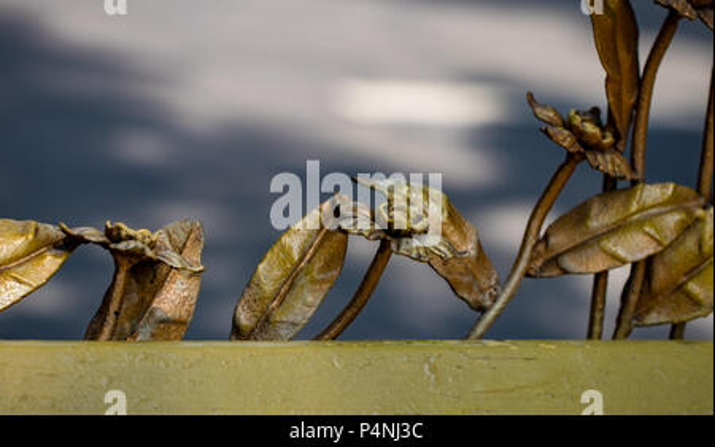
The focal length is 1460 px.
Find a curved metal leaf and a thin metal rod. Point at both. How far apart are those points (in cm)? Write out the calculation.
Curved metal leaf: at (615, 229), depth ≈ 69.8 cm
Thin metal rod: at (639, 159), depth ≈ 70.6 cm
Difference in the image plane ≈ 3.6 cm
Depth difference = 70.6 − 69.8 = 0.8 cm
Straight-line distance = √(difference in the image plane² + depth difference²) = √(3.6² + 0.8²) = 3.7 cm
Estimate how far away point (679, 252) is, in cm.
70.1
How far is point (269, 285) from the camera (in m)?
0.695
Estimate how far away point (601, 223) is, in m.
0.700
